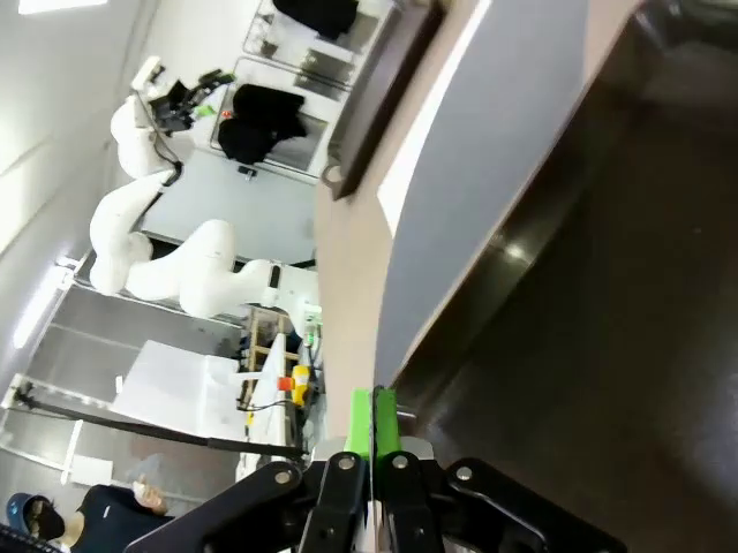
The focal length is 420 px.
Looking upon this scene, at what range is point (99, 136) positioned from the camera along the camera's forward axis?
142.83 inches

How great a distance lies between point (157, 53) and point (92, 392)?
11.497 feet

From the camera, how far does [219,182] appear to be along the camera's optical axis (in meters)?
4.551

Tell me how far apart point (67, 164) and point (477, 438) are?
4239 millimetres

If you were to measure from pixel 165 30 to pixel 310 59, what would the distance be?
1636 mm

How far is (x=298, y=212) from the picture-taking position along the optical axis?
492.2cm

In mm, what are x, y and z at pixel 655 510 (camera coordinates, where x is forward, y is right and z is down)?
(138, 129, 99)

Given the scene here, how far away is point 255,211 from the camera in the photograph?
4.837 m

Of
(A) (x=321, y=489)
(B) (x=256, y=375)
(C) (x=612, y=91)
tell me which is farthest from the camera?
(B) (x=256, y=375)

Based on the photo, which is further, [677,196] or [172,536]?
[677,196]

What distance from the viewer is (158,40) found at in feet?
11.336

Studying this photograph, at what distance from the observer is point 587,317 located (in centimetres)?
21.3

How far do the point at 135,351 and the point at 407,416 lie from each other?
4.081 meters

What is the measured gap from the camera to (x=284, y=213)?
491.2cm

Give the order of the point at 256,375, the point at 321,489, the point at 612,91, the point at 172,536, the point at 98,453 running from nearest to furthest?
1. the point at 172,536
2. the point at 321,489
3. the point at 612,91
4. the point at 256,375
5. the point at 98,453

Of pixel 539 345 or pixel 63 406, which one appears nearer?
pixel 539 345

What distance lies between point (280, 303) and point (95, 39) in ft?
11.269

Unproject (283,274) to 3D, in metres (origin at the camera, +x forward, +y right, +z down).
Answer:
(1.001, -0.212, -0.041)

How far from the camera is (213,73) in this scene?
0.698m

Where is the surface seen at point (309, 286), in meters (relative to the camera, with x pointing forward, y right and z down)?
(1.019, -0.149, -0.013)

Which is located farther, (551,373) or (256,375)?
(256,375)

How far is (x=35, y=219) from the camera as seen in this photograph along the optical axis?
2.721 metres

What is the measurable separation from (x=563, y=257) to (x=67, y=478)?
3.796 metres
